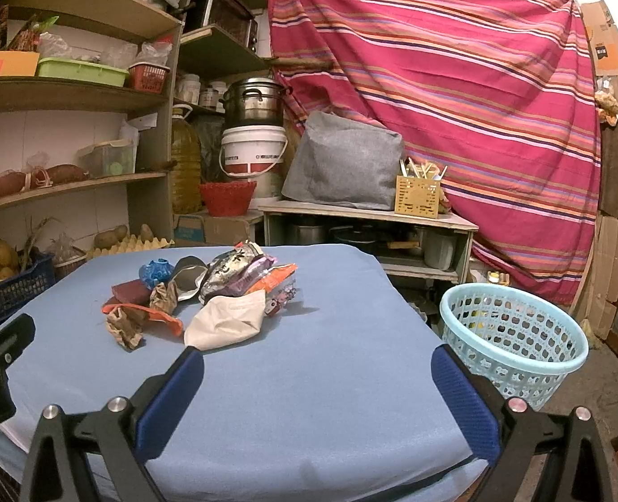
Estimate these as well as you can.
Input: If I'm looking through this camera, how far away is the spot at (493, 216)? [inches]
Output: Close to 42.3in.
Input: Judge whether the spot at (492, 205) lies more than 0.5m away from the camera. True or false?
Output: true
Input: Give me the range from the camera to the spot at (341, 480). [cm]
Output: It's about 14.5cm away.
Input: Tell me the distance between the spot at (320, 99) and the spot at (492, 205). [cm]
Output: Looks like 96.0cm.
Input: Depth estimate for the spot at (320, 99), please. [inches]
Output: It's roughly 47.5in from the lens.
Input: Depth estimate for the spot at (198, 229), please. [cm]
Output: The depth is 95.9cm.
